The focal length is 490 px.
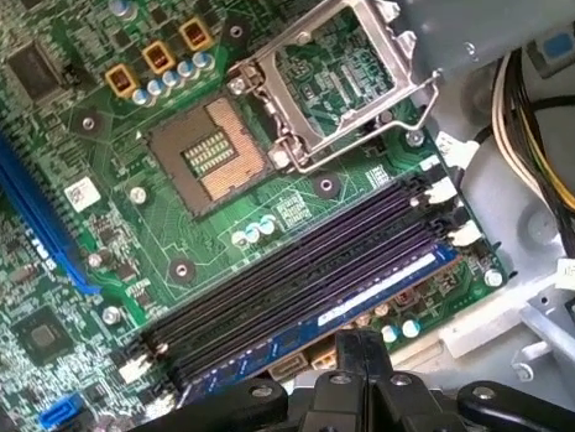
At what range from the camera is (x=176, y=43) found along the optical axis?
0.21 m

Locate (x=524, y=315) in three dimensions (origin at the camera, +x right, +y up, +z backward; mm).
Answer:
(103, -43, -205)

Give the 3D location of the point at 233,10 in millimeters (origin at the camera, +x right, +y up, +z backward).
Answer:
(-22, 86, -204)

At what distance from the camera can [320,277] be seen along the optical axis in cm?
21.3

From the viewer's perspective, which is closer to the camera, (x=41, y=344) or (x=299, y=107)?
(x=299, y=107)

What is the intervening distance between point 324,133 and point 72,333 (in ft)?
0.48

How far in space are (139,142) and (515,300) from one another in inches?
7.23

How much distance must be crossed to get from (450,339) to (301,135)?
0.383 ft

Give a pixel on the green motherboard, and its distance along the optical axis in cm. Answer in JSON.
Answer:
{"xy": [89, 194], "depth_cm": 22.0}

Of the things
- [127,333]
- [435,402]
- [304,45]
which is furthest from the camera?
[127,333]

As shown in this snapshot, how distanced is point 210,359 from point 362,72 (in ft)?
0.47

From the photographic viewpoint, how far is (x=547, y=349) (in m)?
0.21

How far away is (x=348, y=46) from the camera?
0.20m

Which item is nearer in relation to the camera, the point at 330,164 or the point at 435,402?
the point at 435,402

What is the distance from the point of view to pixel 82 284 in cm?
21.1

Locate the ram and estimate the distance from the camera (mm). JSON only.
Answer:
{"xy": [341, 307], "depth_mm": 199}

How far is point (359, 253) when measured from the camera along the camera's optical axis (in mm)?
210

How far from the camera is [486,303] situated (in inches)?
8.78

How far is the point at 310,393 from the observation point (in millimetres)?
119

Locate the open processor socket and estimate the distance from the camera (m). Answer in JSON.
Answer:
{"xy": [208, 152], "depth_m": 0.213}
